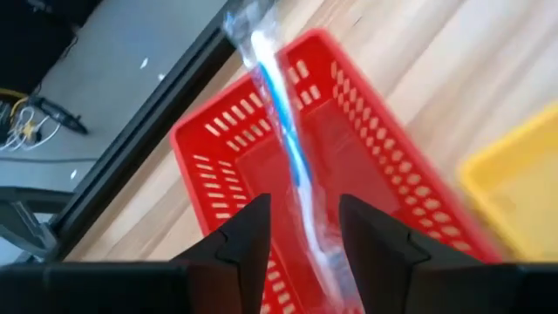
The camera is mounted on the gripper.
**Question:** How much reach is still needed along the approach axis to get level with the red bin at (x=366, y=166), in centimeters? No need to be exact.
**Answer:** 7 centimeters.

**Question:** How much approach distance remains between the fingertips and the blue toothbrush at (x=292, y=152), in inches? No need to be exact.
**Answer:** 2 inches.

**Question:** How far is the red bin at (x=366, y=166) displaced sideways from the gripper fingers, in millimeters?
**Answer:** Right 45 millimeters.

